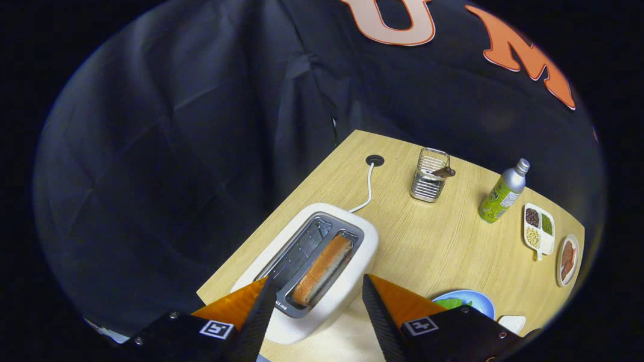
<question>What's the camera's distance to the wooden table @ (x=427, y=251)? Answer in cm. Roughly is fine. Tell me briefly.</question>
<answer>The distance from the camera to the wooden table @ (x=427, y=251) is 34 cm.</answer>
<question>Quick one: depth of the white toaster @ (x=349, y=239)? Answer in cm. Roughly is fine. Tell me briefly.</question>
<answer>From where the picture was taken, the white toaster @ (x=349, y=239) is about 24 cm away.</answer>
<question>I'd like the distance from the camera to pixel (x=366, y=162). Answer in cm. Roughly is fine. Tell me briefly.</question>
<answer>Along the camera's viewing axis, pixel (x=366, y=162) is 58 cm out.</answer>
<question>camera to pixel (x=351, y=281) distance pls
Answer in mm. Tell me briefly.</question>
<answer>The camera is separated from pixel (x=351, y=281) by 194 mm.</answer>
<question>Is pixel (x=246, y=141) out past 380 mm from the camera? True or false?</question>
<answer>true</answer>
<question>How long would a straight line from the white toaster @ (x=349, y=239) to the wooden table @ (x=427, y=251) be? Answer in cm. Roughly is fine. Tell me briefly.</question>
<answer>The estimated distance from the wooden table @ (x=427, y=251) to the white toaster @ (x=349, y=239) is 23 cm.</answer>
